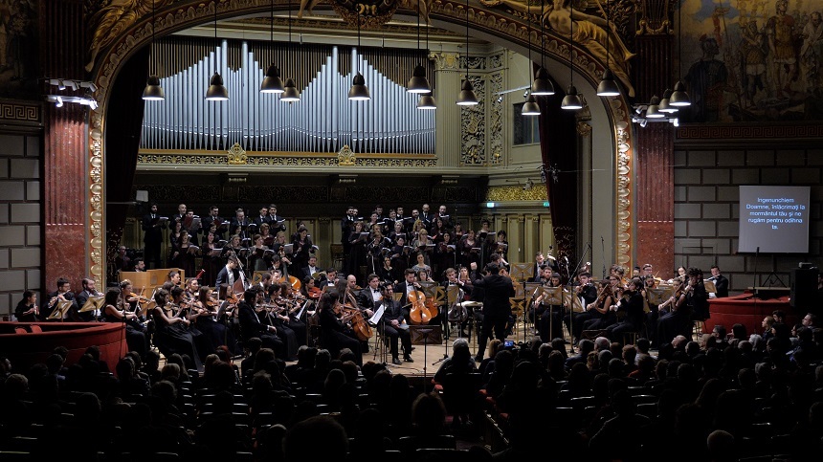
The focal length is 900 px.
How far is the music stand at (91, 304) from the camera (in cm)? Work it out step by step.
Edges: (78, 311), (104, 296)
Real size: about 41.6 cm
Apparent size = sqrt((104 - 78)^2 + (311 - 296)^2) = 30 px
Distance from the camera = focal length * real size / apparent size = 900 * 41.6 / 30 = 1248.0 cm
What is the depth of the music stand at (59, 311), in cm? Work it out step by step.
Edges: (46, 318), (72, 302)
Real size: about 43.2 cm
Apparent size = sqrt((72 - 46)^2 + (318 - 302)^2) = 31 px
Distance from the camera = focal length * real size / apparent size = 900 * 43.2 / 31 = 1254.2 cm
